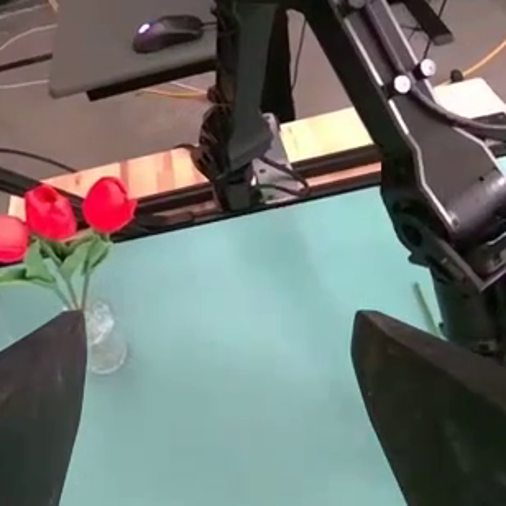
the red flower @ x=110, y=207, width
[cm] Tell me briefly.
It measures about 3.5 centimeters.

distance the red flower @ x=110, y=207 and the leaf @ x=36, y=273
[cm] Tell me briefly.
roughly 11.0 centimeters

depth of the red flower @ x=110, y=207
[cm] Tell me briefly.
Roughly 36.4 centimeters from the viewpoint.

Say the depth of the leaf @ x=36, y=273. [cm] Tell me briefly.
I'd estimate 43.4 centimeters.

